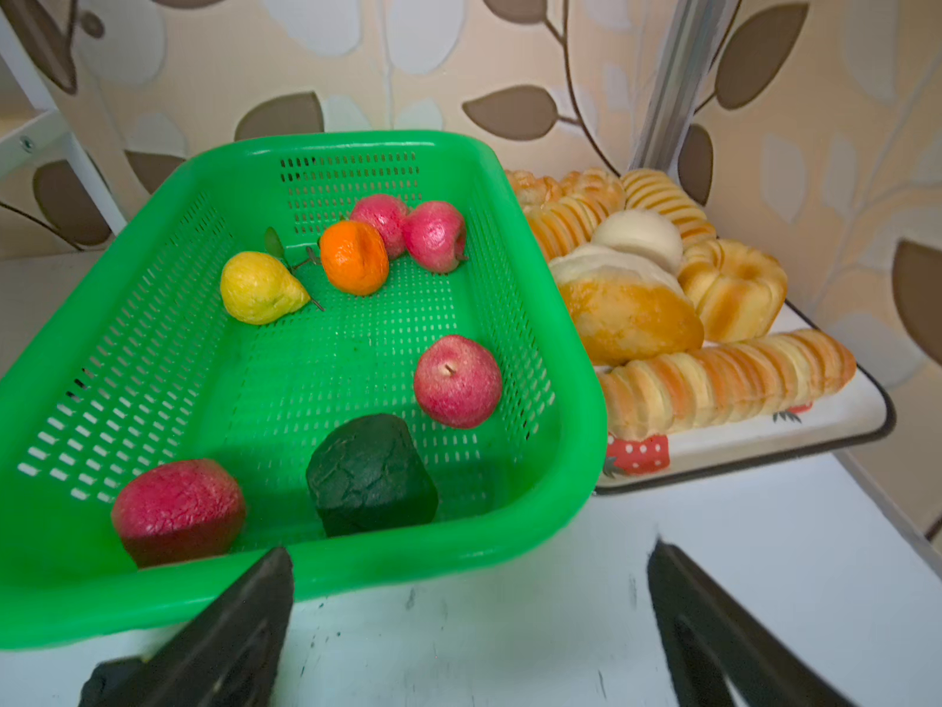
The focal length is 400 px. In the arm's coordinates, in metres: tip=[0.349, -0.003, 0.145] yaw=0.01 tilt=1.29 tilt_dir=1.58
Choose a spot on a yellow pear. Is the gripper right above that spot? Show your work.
Yellow pear: at (259, 287)
Spot straight below the gripper: (464, 680)
Gap right in the picture ≈ -0.160 m
Gap up in the picture ≈ 0.218 m
Picture right, in the arm's axes = (cos(yaw), sin(yaw)) = (cos(0.01), sin(0.01)) = (1.000, 0.010)
Picture up, in the arm's axes = (-sin(yaw), cos(yaw)) = (-0.010, 1.000)
Move = gap right × picture right + gap up × picture up = -0.160 × (1.000, 0.010) + 0.218 × (-0.010, 1.000) = (-0.162, 0.216) m
Goal = tip + move = (0.349, -0.003) + (-0.162, 0.216) = (0.187, 0.213) m
Length of the move = √((-0.162)² + 0.216²) = 0.270 m
Lined up (within 0.02 m)? 0.270 ≥ 0.02, so no
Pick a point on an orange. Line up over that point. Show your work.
Orange: at (353, 257)
Spot straight below the gripper: (464, 680)
Gap right in the picture ≈ -0.092 m
Gap up in the picture ≈ 0.251 m
Picture right, in the arm's axes = (cos(yaw), sin(yaw)) = (cos(0.01), sin(0.01)) = (1.000, 0.010)
Picture up, in the arm's axes = (-sin(yaw), cos(yaw)) = (-0.010, 1.000)
Move = gap right × picture right + gap up × picture up = -0.092 × (1.000, 0.010) + 0.251 × (-0.010, 1.000) = (-0.095, 0.250) m
Goal = tip + move = (0.349, -0.003) + (-0.095, 0.250) = (0.254, 0.247) m
Length of the move = √((-0.095)² + 0.250²) = 0.267 m
Lined up before moving (within 0.02 m)? 0.267 ≥ 0.02, so no
